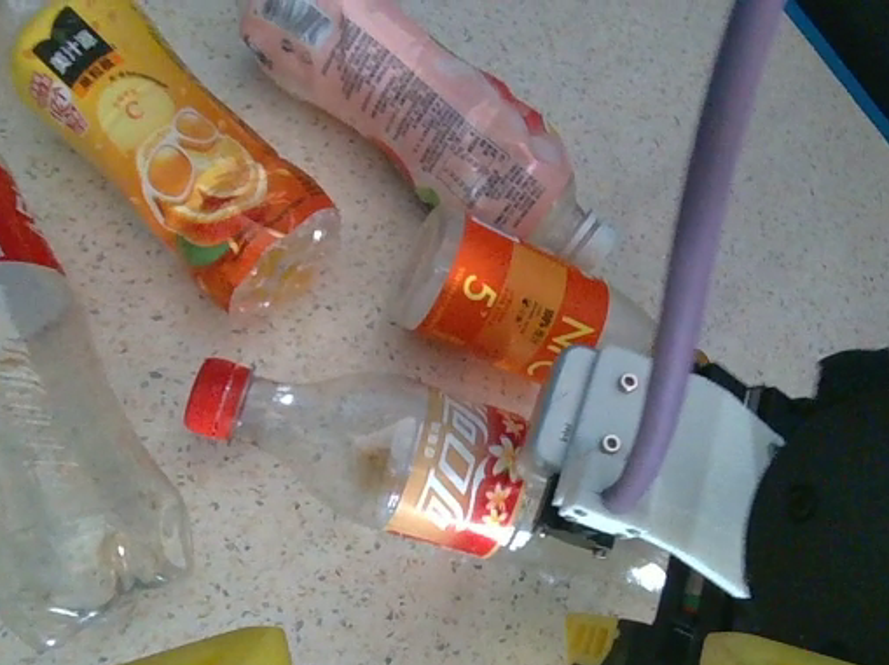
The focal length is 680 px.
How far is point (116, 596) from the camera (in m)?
0.213
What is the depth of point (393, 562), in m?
0.293
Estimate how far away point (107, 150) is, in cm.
26.1
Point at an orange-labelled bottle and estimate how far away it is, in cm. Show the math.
Pixel: (509, 304)
Endpoints: (496, 366), (549, 254)
Span in pixels = √((549 − 496)² + (366 − 254)²) = 124 px
Real span ≈ 5.5 cm
Depth = focal length × real span ÷ span in pixels = 680 × 5.5 ÷ 124 = 30.2 cm
